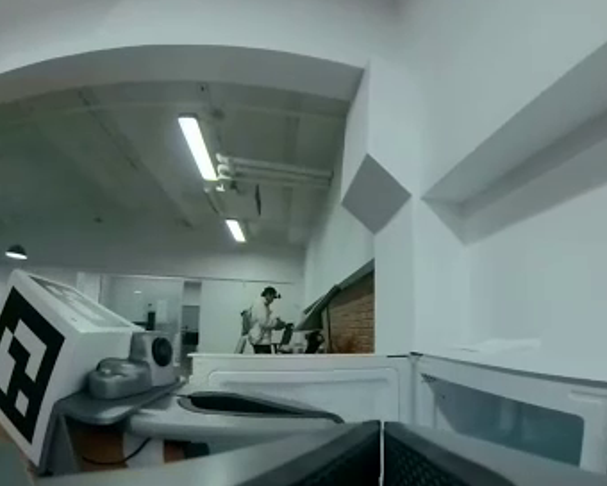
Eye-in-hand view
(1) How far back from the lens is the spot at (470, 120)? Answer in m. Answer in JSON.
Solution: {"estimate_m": 0.588}
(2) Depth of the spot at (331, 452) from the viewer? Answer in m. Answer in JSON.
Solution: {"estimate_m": 0.071}
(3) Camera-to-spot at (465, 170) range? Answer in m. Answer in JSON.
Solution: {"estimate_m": 0.650}
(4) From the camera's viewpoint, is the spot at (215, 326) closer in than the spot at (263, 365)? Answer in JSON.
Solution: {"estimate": false}
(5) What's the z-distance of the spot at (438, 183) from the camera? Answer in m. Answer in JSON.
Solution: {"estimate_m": 0.735}
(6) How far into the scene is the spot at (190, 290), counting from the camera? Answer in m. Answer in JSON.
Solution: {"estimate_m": 5.961}
